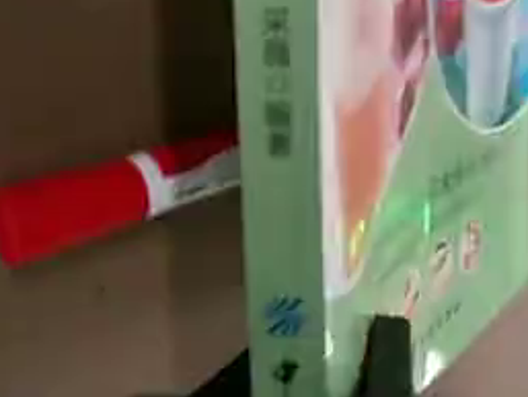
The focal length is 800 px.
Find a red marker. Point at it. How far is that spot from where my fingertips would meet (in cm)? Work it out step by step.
Where the fingertips would meet: at (333, 358), depth: about 15.6 cm
Red marker: at (40, 217), depth: about 16.8 cm
Forward = object depth - fingertip depth = 16.8 - 15.6 = 1.2 cm
Right of the fingertips: about -6.3 cm
Down from the fingertips: about -2.6 cm
Straight-line distance = sqrt(forward^2 + right^2 + down^2) = sqrt(1.2^2 + (-6.3)^2 + (-2.6)^2) = 6.9 cm
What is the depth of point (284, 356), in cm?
11.4
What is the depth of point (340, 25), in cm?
11.9
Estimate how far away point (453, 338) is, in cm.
19.8
